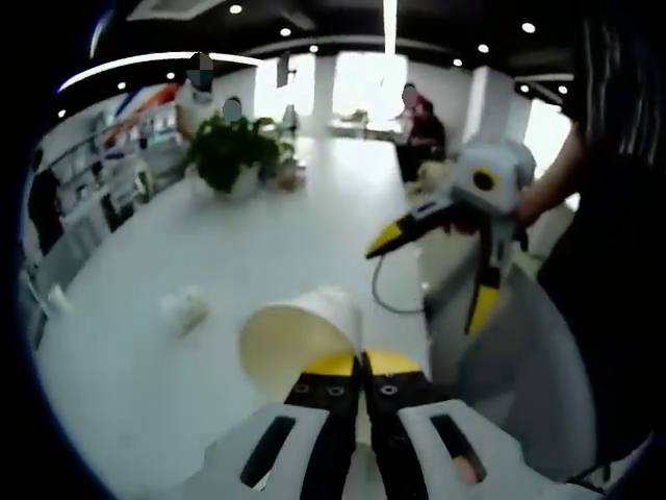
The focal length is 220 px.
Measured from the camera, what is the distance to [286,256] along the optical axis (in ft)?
1.507

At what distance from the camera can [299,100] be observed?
4104 mm

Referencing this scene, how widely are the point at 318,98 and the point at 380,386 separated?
5.548 meters

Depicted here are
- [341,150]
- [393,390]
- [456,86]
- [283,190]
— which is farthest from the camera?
[456,86]

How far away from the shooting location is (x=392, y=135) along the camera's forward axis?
2840 millimetres

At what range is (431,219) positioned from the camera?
221 mm

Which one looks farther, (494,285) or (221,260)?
(221,260)

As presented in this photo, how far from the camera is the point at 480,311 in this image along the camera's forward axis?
0.188 m

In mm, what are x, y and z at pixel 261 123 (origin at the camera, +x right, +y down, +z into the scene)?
(-297, -414, 553)

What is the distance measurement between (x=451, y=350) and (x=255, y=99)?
18.974 ft

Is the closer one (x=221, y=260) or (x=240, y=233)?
(x=221, y=260)

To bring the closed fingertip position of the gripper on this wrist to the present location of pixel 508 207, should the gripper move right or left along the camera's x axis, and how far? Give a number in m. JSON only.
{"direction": "right", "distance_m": 0.143}

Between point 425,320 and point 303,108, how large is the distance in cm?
542.8

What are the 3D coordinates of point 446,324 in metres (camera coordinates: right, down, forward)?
(0.152, 0.115, 0.342)

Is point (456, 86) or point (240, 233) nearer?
point (240, 233)

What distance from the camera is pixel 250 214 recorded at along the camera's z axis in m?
0.600

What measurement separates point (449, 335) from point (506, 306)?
0.359ft

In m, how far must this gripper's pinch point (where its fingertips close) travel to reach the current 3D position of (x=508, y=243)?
0.190

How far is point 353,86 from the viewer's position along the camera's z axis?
3956mm

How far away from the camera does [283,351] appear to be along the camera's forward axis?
3.99 inches

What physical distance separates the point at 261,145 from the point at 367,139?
8.909 ft

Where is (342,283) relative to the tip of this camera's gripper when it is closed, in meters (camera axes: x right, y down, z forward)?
(-0.024, 0.000, 0.287)

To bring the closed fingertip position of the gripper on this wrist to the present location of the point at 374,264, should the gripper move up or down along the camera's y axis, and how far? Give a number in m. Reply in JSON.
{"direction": "up", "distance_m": 0.035}

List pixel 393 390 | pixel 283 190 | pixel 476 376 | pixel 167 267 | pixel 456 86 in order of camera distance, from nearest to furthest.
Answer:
pixel 393 390 < pixel 476 376 < pixel 167 267 < pixel 283 190 < pixel 456 86

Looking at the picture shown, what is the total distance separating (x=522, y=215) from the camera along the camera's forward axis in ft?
0.721

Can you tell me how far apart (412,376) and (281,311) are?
0.067m

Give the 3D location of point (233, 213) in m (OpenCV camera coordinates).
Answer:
(-0.384, -0.136, 0.605)
